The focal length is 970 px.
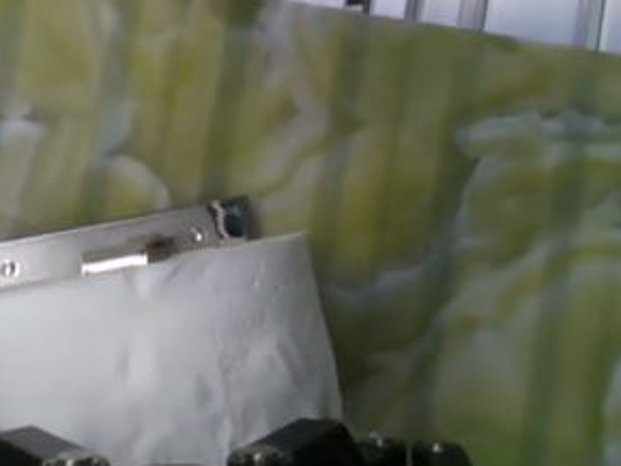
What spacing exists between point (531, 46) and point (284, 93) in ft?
0.28

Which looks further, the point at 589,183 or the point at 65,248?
the point at 589,183

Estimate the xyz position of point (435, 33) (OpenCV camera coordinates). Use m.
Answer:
(0.043, -0.069, 0.341)

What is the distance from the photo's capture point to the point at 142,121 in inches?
12.95

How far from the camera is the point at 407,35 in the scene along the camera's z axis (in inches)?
13.39

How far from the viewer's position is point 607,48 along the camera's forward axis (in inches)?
13.76

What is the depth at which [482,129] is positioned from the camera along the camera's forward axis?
34.3 centimetres

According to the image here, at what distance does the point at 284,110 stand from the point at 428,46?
0.180 ft

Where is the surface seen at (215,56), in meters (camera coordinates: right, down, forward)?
(-0.032, -0.061, 0.332)

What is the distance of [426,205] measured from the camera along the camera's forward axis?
34.1cm

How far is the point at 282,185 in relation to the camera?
13.19 inches

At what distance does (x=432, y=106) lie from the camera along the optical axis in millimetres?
341

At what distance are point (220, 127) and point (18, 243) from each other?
0.08 meters

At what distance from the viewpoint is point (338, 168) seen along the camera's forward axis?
1.107 feet

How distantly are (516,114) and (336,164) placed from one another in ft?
0.21

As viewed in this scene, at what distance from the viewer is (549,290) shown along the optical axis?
1.135 feet

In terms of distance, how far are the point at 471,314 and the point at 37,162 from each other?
0.516 ft

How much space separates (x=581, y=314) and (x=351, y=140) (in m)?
0.10

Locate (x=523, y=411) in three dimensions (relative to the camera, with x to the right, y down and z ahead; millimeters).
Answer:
(71, 59, 345)
